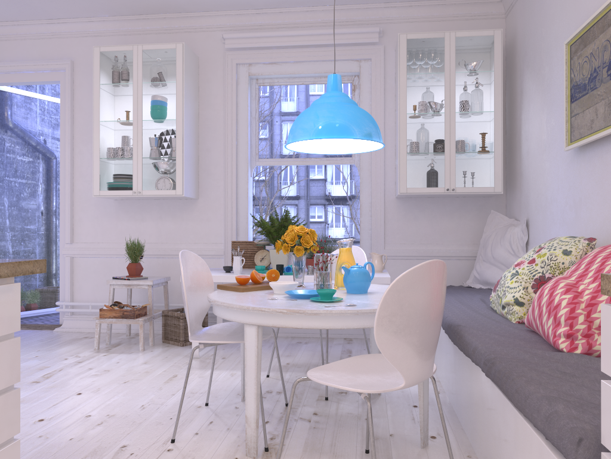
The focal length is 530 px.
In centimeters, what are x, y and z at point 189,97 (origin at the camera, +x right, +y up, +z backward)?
(-102, 116, -464)

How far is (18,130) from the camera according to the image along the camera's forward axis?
5.62 meters

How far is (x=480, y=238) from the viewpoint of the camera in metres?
4.60

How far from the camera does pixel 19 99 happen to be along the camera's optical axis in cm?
563

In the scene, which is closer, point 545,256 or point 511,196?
point 545,256

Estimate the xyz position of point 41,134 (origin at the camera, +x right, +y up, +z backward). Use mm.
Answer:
(-2912, 1043, -5836)

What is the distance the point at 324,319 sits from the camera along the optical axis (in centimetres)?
207

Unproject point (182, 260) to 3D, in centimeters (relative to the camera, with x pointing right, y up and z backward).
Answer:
(-59, -15, -256)

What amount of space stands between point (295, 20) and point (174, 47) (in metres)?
1.11

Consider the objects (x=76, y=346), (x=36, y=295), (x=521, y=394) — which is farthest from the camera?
(x=36, y=295)

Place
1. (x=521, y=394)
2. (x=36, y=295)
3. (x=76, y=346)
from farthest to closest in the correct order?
(x=36, y=295) > (x=76, y=346) > (x=521, y=394)

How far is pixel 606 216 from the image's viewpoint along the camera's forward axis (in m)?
2.66

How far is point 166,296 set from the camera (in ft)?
15.3

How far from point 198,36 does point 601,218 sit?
3738 mm

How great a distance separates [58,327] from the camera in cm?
499

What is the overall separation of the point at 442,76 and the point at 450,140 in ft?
1.69

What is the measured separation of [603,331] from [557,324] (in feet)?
3.02

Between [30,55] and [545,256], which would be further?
[30,55]

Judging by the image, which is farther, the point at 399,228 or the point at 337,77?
the point at 399,228

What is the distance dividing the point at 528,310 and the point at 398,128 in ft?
6.99

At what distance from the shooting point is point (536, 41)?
376 centimetres

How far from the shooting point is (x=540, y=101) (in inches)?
145

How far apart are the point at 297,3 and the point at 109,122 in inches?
76.2
